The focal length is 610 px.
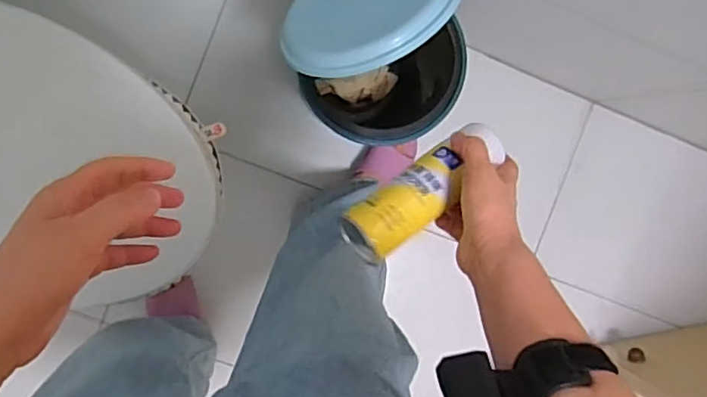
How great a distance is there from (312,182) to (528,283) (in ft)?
2.695

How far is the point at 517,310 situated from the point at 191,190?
485 mm

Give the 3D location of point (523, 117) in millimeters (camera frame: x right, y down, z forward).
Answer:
(382, -185, 1384)

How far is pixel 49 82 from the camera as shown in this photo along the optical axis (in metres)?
0.729

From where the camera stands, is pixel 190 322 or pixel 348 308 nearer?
pixel 348 308

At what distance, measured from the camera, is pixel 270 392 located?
429 millimetres

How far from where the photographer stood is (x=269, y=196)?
48.30 inches

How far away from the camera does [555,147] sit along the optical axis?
137.8cm

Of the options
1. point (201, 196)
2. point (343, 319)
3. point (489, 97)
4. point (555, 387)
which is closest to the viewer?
point (555, 387)

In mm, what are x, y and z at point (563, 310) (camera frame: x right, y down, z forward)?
(143, 76, 427)

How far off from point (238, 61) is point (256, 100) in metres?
0.084

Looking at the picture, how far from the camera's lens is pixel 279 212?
1233mm

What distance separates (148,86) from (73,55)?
0.097m

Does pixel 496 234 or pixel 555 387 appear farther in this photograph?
pixel 496 234

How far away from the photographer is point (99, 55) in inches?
29.11

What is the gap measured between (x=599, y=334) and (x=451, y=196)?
3.270 ft

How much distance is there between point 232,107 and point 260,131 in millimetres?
76

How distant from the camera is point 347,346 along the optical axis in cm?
56.3

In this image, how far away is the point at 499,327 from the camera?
444 mm

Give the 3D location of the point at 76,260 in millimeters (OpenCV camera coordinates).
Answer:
(-144, 32, 310)

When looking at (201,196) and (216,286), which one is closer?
(201,196)

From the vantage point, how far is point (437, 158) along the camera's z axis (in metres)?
0.540

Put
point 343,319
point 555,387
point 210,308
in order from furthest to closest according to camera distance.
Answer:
point 210,308, point 343,319, point 555,387
